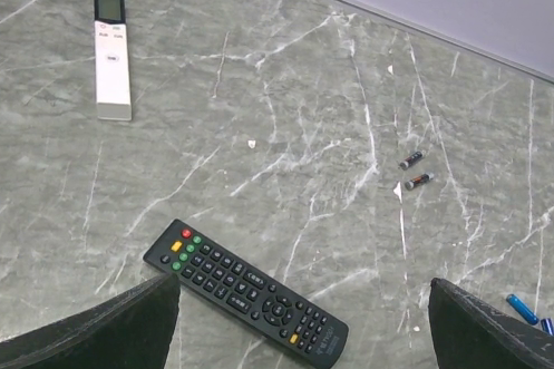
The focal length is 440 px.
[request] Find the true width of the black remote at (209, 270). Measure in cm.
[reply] 4 centimeters
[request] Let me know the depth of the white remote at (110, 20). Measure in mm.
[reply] 433 millimeters
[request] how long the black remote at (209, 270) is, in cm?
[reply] 19 centimeters
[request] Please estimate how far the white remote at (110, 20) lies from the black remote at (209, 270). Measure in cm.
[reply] 28 centimeters
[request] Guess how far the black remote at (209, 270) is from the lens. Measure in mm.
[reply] 373 millimeters
